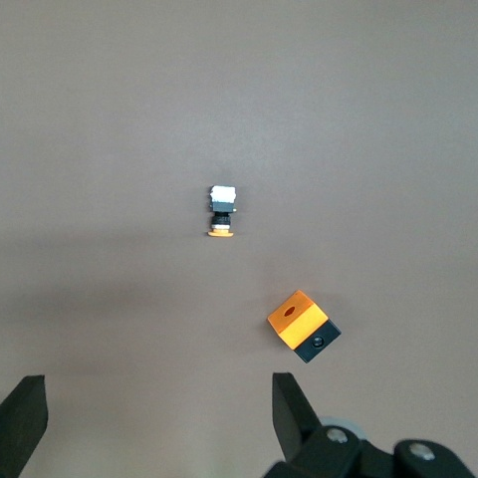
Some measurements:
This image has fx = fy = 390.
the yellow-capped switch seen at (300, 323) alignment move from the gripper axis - 183 millimeters to the right, 107 millimeters down.
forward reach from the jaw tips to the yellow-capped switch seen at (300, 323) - 387 millimeters.
